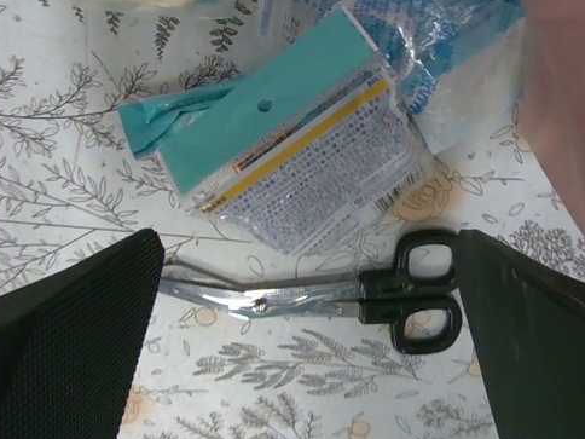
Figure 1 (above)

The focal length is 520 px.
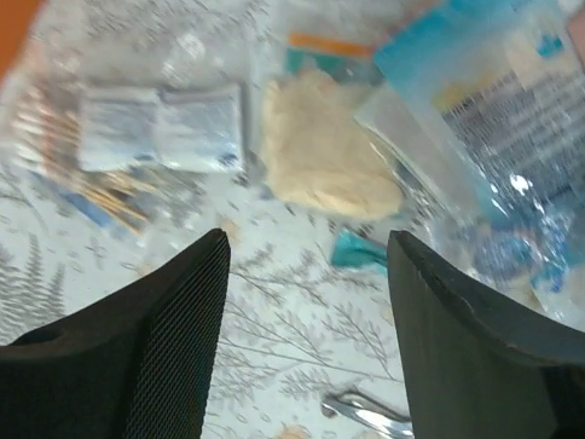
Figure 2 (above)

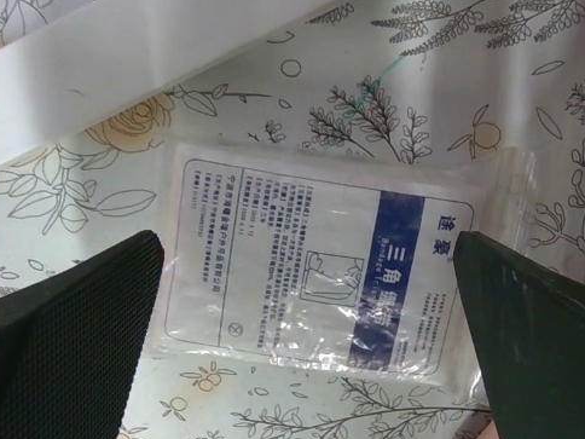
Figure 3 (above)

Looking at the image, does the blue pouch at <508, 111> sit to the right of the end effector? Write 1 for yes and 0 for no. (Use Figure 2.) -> 1
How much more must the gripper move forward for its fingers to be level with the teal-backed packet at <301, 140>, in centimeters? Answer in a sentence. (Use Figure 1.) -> The teal-backed packet at <301, 140> lies ahead of the gripper tips, along the gripper axis, by 3.2 centimeters.
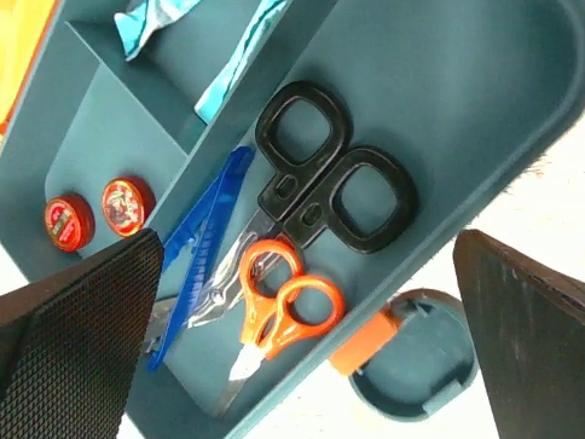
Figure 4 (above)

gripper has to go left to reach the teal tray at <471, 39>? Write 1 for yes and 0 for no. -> 0
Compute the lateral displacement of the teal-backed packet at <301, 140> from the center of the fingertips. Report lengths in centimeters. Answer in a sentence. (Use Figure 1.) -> I need to move sideways to line up with the teal-backed packet at <301, 140>, and the move is 0.2 centimeters to the left.
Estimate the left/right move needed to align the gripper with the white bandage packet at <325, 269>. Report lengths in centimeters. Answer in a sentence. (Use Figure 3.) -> The TCP must translate sideways to align with the white bandage packet at <325, 269>, by 0.5 centimeters to the right.
